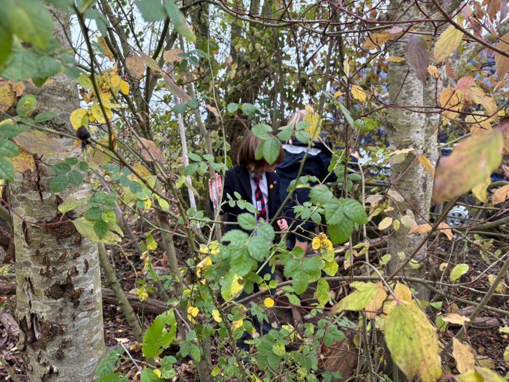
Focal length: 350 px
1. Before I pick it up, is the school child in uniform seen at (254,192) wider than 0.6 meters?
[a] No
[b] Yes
a
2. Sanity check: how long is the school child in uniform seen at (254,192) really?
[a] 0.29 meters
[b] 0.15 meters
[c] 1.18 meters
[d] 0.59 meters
c
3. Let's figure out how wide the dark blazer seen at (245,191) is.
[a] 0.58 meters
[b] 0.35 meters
b
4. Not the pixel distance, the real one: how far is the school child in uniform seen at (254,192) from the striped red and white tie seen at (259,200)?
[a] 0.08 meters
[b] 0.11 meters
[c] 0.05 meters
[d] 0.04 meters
c
